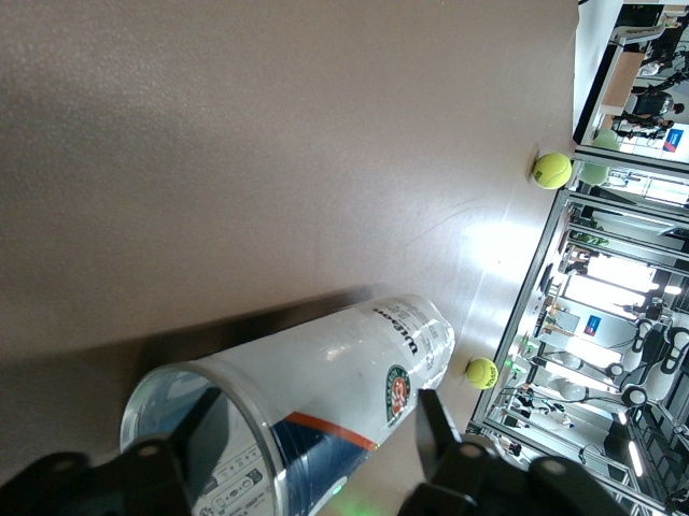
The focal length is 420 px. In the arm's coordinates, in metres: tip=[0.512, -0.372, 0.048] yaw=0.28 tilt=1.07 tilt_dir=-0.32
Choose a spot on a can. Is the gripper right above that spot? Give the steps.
Can: at (319, 391)
Spot straight below the gripper: (321, 420)
Gap right in the image ≈ 0.003 m
Gap up in the image ≈ 0.013 m
Image right, in the arm's axes = (cos(yaw), sin(yaw)) = (cos(0.28), sin(0.28)) = (0.961, 0.276)
Image up, in the arm's axes = (-sin(yaw), cos(yaw)) = (-0.276, 0.961)
Move = gap right × image right + gap up × image up = 0.003 × (0.961, 0.276) + 0.013 × (-0.276, 0.961) = (-0.001, 0.013) m
New position = tip + move = (0.512, -0.372) + (-0.001, 0.013) = (0.511, -0.359) m
Distance to move = √((-0.001)² + 0.013²) = 0.013 m
Lined up (within 0.02 m)? 0.013 < 0.02, so yes
